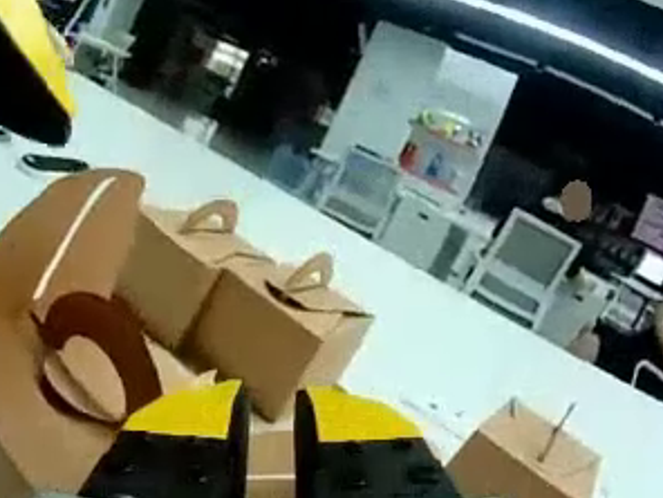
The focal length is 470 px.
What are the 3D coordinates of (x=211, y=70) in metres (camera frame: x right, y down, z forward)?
(-1.204, -1.794, 4.441)

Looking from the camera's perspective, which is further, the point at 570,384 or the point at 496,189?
the point at 496,189

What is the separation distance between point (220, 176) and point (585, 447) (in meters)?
0.92

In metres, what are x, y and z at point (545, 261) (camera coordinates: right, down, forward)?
(1.151, 0.104, 2.373)

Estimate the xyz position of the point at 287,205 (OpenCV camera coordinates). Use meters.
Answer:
(-0.099, -0.099, 1.067)

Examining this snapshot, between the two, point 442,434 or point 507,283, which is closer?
point 442,434

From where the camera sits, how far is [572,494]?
0.23m

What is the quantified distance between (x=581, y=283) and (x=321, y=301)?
2.75m

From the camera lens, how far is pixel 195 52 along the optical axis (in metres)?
4.42

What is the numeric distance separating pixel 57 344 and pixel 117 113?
1174mm

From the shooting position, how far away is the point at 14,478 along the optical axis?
11.1 centimetres

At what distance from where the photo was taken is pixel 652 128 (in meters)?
3.82

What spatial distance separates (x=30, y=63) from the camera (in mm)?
67

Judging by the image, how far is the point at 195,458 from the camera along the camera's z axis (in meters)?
0.08

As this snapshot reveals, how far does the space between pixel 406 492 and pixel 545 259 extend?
2564 millimetres

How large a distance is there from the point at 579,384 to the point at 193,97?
4.56m

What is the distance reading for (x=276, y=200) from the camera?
3.470 ft

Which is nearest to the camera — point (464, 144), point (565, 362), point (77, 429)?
point (77, 429)

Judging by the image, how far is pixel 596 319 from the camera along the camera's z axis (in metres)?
2.64

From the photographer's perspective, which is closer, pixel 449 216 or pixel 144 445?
pixel 144 445

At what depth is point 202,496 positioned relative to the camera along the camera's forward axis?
0.220ft

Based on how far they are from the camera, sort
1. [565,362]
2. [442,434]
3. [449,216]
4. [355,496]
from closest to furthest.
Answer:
[355,496], [442,434], [565,362], [449,216]

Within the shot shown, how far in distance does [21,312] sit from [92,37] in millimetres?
5474
